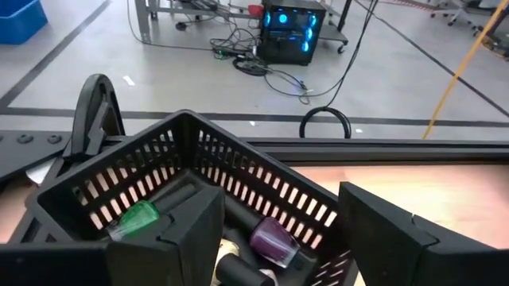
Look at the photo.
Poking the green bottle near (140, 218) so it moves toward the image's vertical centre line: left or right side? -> Left
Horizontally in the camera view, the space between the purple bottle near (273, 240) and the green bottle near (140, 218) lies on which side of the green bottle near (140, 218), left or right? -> Right
